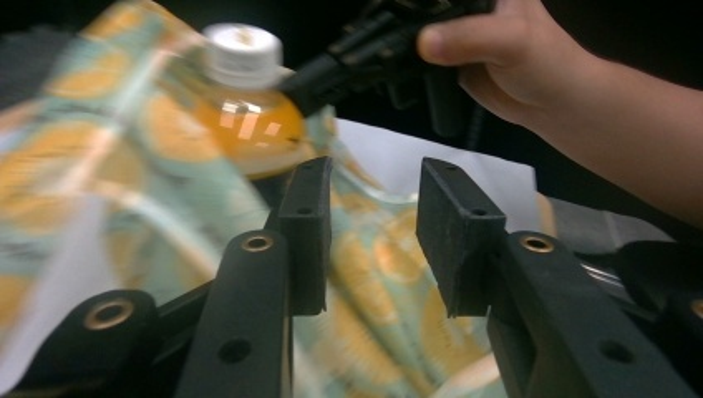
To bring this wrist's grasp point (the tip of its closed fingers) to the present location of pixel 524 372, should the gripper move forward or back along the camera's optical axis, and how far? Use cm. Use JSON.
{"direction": "back", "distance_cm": 4.1}

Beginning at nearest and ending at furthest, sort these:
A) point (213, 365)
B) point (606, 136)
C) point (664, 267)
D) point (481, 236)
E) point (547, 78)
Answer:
1. point (213, 365)
2. point (481, 236)
3. point (547, 78)
4. point (606, 136)
5. point (664, 267)

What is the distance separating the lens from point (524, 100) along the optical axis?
242 millimetres

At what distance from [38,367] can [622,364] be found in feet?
0.265

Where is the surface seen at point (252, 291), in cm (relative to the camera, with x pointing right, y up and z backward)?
(-1.7, -1.6, -6.2)

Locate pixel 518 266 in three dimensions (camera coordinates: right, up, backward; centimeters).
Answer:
(3.2, -1.3, -6.9)

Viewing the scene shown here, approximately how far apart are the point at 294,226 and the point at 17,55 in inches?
98.69

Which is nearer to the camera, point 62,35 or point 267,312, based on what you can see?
point 267,312

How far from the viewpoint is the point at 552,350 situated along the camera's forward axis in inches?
2.18

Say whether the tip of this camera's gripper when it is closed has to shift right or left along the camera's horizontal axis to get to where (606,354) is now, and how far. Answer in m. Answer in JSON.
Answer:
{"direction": "right", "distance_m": 0.033}

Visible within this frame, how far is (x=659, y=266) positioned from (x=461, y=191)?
13.85 inches

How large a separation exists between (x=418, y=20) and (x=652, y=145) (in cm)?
19.0

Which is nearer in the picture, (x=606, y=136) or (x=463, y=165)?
(x=606, y=136)

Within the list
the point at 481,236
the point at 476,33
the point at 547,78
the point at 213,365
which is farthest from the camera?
the point at 547,78

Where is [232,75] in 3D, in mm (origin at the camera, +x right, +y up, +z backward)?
(-50, 52, -152)

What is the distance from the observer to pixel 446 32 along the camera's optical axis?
19.5cm

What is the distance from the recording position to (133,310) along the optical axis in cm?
6.0

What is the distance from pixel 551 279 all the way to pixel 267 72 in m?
0.136

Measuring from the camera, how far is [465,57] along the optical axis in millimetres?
202

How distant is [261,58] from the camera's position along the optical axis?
151 mm

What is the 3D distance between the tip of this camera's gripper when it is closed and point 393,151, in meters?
0.307

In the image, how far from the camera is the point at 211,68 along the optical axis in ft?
0.511

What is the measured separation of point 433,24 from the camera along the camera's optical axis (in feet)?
0.665

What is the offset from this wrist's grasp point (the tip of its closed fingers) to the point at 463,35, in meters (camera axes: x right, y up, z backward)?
(0.056, 0.085, -0.088)

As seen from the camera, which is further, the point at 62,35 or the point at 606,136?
the point at 62,35

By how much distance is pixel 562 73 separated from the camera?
22.3 cm
